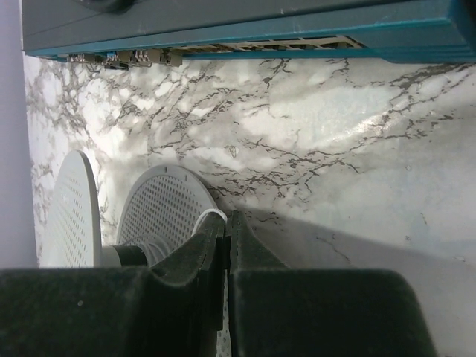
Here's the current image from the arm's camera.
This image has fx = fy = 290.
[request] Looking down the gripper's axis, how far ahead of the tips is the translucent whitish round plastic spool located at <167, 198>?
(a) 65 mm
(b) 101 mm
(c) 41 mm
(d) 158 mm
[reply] c
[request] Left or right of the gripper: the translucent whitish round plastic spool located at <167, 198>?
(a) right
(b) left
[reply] b
